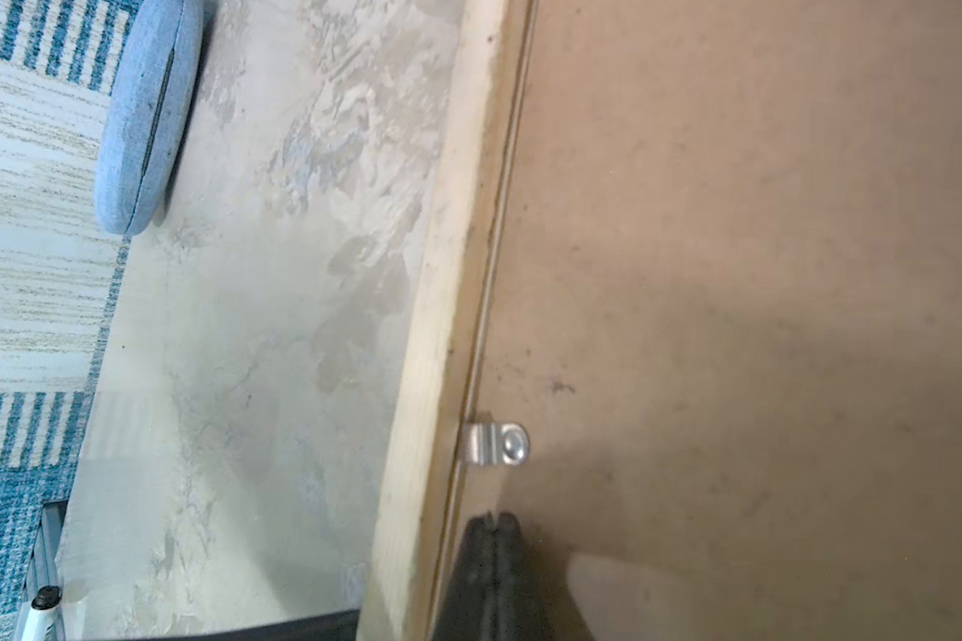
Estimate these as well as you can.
From the fingertips, the distance to the backing board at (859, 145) comes to 9.0 cm.
Seen from the camera, the clip lies at a depth of 10.7 cm.
For a straight-on approach to the clip, shift the end effector 0.3 cm right and 0.8 cm up.
